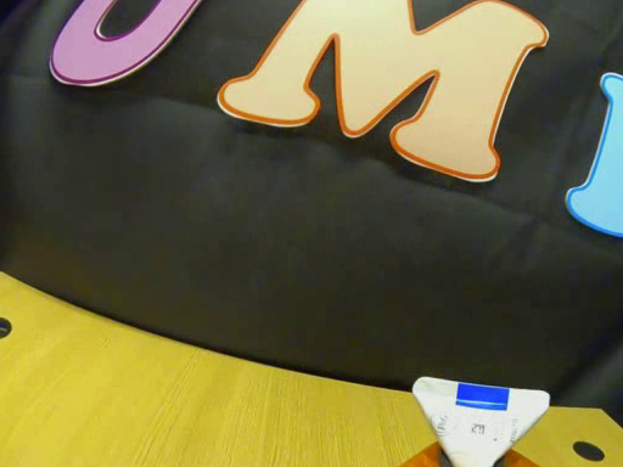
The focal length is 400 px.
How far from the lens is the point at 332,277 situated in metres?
0.482

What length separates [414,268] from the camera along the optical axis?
1.542 feet

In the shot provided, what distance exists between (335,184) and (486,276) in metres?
0.241

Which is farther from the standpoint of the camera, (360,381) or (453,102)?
(360,381)

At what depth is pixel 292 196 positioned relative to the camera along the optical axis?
456 mm

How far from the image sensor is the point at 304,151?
442mm

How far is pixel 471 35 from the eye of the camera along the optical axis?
40.0 centimetres

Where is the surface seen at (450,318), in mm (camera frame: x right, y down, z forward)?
(185, 130, 488)

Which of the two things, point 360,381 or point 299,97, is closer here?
point 299,97

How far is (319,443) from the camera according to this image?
0.368m

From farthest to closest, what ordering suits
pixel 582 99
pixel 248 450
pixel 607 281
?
pixel 607 281, pixel 582 99, pixel 248 450

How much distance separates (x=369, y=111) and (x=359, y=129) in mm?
26

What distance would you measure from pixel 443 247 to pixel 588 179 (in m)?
0.243

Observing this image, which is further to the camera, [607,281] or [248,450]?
[607,281]

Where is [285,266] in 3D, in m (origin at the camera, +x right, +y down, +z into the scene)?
(-0.033, 0.045, 0.481)

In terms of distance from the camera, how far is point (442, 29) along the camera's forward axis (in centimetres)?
40.0

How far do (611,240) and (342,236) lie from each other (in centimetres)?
40.8

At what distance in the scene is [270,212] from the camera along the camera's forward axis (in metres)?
0.462

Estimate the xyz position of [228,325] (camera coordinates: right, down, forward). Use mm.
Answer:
(-118, 129, 502)

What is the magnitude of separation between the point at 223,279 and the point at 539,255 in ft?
1.393

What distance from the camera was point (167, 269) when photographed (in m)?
0.480

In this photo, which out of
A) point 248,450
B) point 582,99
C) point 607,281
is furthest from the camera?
point 607,281

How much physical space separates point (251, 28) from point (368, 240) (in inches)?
13.03
